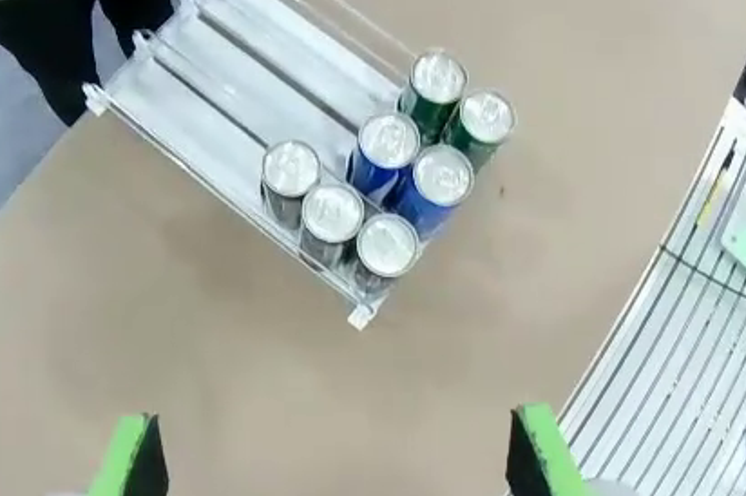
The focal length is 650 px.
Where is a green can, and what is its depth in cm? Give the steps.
Position in the image: (437, 78)
Edges: (408, 84), (455, 108)
Span in pixels = √((455 - 408)² + (108 - 84)²) = 53 px
Actual span ≈ 4.6 cm
Distance from the camera = focal length · actual span / span in pixels = 650 · 4.6 / 53 = 56.4 cm
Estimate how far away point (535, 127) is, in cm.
70.9
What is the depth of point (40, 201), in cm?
64.7
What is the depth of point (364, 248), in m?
0.53
